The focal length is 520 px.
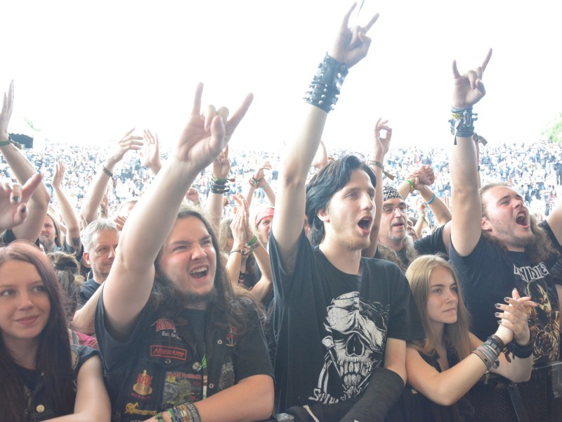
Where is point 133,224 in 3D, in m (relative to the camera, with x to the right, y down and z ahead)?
(-0.44, 0.04, 1.55)

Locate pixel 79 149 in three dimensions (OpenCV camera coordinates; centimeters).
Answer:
(-1036, -316, 2677)

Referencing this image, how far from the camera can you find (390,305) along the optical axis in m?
2.19

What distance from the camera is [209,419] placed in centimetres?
163

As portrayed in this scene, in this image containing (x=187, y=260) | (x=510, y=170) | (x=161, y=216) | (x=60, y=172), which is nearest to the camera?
(x=161, y=216)

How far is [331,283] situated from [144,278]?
31.6 inches

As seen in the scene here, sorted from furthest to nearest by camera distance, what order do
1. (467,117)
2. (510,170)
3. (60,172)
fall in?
(510,170) → (60,172) → (467,117)

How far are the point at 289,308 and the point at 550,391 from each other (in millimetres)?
1388

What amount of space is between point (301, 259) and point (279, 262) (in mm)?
92

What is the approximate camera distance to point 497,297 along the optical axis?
8.71 ft

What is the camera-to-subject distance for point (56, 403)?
165 cm

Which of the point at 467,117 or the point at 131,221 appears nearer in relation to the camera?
the point at 131,221

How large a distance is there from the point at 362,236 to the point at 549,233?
170 cm

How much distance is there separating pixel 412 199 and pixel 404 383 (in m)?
19.8

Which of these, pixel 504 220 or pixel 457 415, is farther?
pixel 504 220

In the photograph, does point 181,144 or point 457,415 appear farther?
point 457,415

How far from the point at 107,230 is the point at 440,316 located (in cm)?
187

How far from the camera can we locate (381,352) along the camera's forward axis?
6.86ft

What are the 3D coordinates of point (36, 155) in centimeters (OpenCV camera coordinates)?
(-1068, -244, 2270)

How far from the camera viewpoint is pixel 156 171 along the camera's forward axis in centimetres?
304

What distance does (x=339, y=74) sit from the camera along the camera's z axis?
1.99m

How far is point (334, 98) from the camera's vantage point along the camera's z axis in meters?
1.99

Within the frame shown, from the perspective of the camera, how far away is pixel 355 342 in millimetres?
2025
